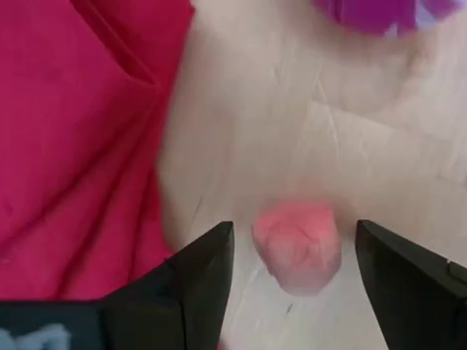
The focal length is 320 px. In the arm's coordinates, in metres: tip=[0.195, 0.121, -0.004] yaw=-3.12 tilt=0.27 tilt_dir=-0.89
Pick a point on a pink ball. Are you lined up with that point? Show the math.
Pink ball: at (296, 236)
Where the gripper would land: (294, 233)
Gap right in the image ≈ 0.001 m
Gap up in the image ≈ 0.004 m
Image right, in the arm's axes = (cos(yaw), sin(yaw)) = (cos(-3.12), sin(-3.12)) = (-1.000, -0.022)
Image up, in the arm's axes = (-sin(yaw), cos(yaw)) = (0.022, -1.000)
Move = gap right · image right + gap up · image up = 0.001 · (-1.000, -0.022) + 0.004 · (0.022, -1.000) = (-0.001, -0.004) m
New position = tip + move = (0.195, 0.121) + (-0.001, -0.004) = (0.194, 0.117) m
Length of the move = √((-0.001)² + (-0.004)²) = 0.004 m
Lined up (within 0.02 m)? 0.004 < 0.02, so yes
